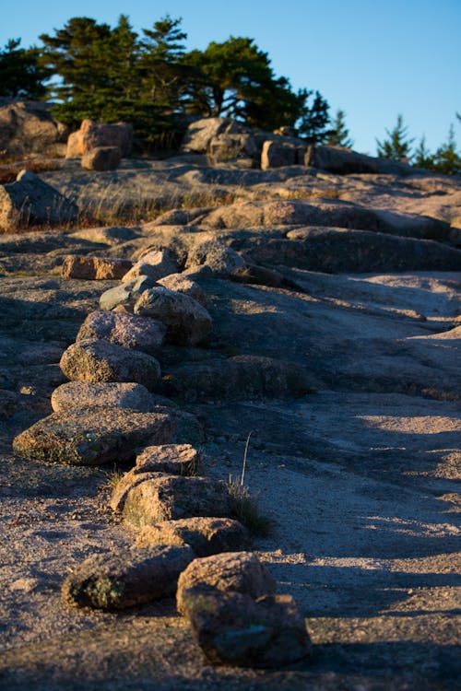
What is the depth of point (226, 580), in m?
3.096
